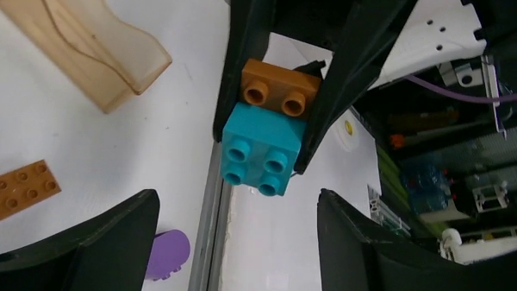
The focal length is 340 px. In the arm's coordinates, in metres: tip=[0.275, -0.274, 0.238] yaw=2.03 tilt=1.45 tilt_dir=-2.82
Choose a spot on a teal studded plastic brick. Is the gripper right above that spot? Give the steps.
Teal studded plastic brick: at (261, 139)
Where the gripper would land: (43, 269)
Gap right in the picture ~ -0.009 m (measured parallel to the ground, though from here the point appears right of the landing spot)
Gap up in the picture ~ 0.016 m
Picture right, in the arm's axes = (cos(yaw), sin(yaw)) = (cos(2.03), sin(2.03)) = (-0.443, 0.896)
Picture up, in the arm's axes = (-sin(yaw), cos(yaw)) = (-0.896, -0.443)
Move = gap right * picture right + gap up * picture up = -0.009 * (-0.443, 0.896) + 0.016 * (-0.896, -0.443) = (-0.010, -0.015) m
New position = tip + move = (0.275, -0.274) + (-0.010, -0.015) = (0.265, -0.289) m
Distance to move = sqrt((-0.010)**2 + (-0.015)**2) = 0.018 m
Lined up (within 0.02 m)? 0.018 < 0.02, so yes
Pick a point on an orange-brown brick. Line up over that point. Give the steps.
Orange-brown brick: at (14, 191)
Where the gripper would land: (43, 269)
Gap right in the picture ~ -0.046 m
Gap up in the picture ~ 0.049 m
Picture right, in the arm's axes = (cos(yaw), sin(yaw)) = (cos(2.03), sin(2.03)) = (-0.443, 0.896)
Picture up, in the arm's axes = (-sin(yaw), cos(yaw)) = (-0.896, -0.443)
Move = gap right * picture right + gap up * picture up = -0.046 * (-0.443, 0.896) + 0.049 * (-0.896, -0.443) = (-0.024, -0.063) m
New position = tip + move = (0.275, -0.274) + (-0.024, -0.063) = (0.251, -0.337) m
Distance to move = sqrt((-0.024)**2 + (-0.063)**2) = 0.067 m
Lined up before the move (within 0.02 m)? 0.067 >= 0.02, so no
